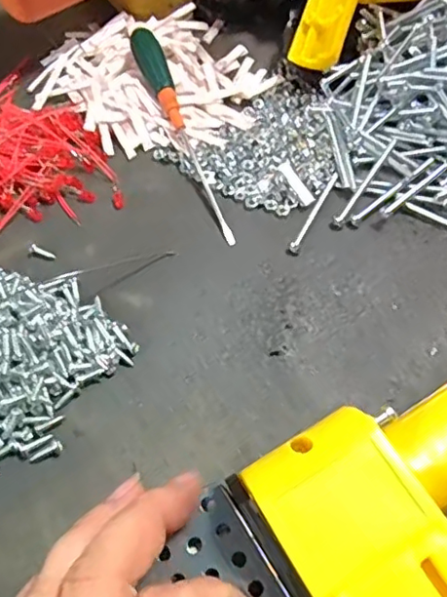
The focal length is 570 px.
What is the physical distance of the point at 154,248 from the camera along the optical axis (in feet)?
0.953

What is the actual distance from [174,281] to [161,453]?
83 millimetres

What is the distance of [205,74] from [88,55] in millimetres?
79

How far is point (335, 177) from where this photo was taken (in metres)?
0.308

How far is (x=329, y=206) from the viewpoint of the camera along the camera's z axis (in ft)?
0.989

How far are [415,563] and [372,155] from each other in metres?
0.207

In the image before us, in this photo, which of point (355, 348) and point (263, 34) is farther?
point (263, 34)

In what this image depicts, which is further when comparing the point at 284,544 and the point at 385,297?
the point at 385,297

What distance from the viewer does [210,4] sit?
0.370m

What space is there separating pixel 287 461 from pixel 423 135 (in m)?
0.203

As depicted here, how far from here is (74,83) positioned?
34.0 centimetres

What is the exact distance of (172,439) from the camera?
0.799 feet

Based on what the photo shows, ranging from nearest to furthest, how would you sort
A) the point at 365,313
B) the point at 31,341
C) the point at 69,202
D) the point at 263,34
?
1. the point at 31,341
2. the point at 365,313
3. the point at 69,202
4. the point at 263,34

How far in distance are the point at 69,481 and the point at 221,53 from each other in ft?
0.924

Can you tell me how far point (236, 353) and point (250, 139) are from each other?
128 mm

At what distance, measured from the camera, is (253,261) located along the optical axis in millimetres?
287

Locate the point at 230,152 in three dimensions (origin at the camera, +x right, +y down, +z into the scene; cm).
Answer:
(0.4, -8.2, 31.7)

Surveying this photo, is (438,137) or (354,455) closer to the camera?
(354,455)

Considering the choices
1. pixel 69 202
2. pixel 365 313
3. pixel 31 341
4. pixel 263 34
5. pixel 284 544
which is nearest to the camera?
pixel 284 544

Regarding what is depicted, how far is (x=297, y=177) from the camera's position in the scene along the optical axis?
12.02 inches

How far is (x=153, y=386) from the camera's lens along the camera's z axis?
0.837ft

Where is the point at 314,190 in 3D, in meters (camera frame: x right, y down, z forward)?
(0.048, -0.058, 0.305)

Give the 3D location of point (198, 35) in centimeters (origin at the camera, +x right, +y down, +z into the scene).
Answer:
(-1.7, -17.5, 36.9)
